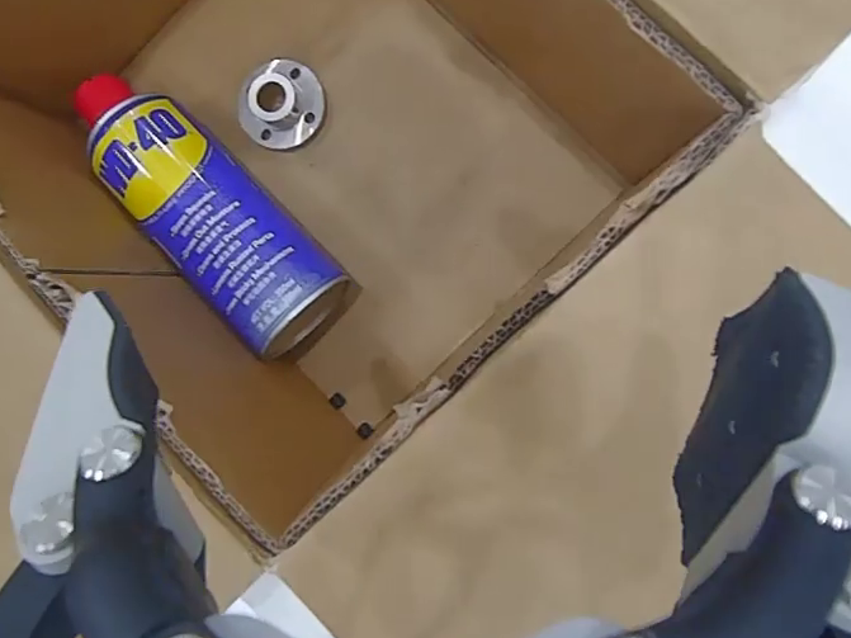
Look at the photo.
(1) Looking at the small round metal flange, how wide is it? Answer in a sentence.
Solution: To fit around the small round metal flange, the fingers should spread 5.7 centimeters.
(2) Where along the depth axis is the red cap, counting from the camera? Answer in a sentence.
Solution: Measured from the camera, the red cap is 34.9 centimeters away.
